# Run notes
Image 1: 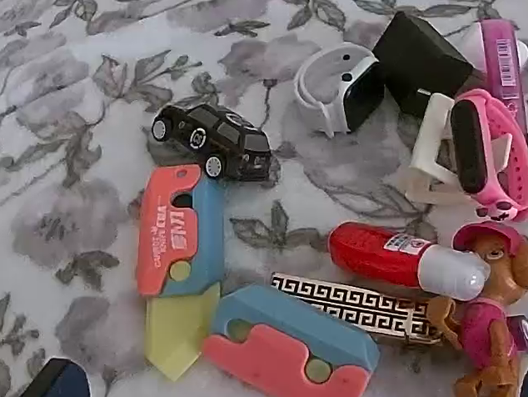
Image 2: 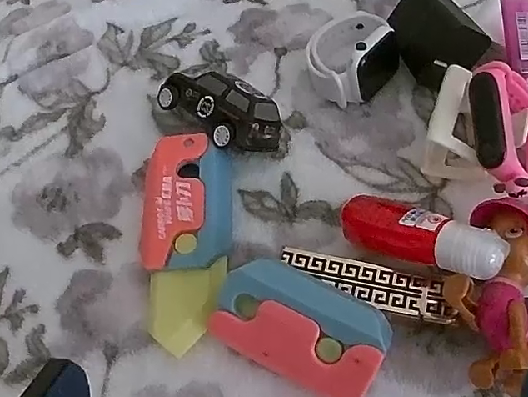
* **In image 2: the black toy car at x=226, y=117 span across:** 3.1 cm
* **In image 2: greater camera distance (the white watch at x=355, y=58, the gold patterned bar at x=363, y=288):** the white watch
